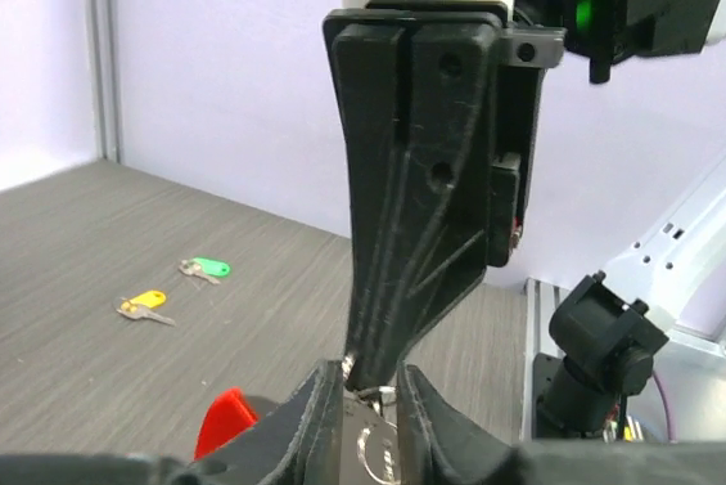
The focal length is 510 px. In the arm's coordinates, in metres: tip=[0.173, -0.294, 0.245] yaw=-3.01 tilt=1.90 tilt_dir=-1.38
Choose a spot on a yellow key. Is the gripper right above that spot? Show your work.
Yellow key: pixel (152, 299)
Where the gripper would land: (344, 482)
Offset right in the image: about -0.198 m
Offset up in the image: about 0.343 m
Image right, in the arm's axes = (cos(yaw), sin(yaw)) = (cos(-3.01), sin(-3.01)) = (-0.991, -0.131)
Image up, in the arm's axes = (-sin(yaw), cos(yaw)) = (0.131, -0.991)
Move = offset right * image right + offset up * image up = -0.198 * (-0.991, -0.131) + 0.343 * (0.131, -0.991) = (0.241, -0.314) m
Target = tip + move = (0.173, -0.294) + (0.241, -0.314) = (0.414, -0.608) m
Distance to move = sqrt(0.241^2 + (-0.314)^2) = 0.396 m
Lined up (within 0.02 m)? 0.396 >= 0.02, so no
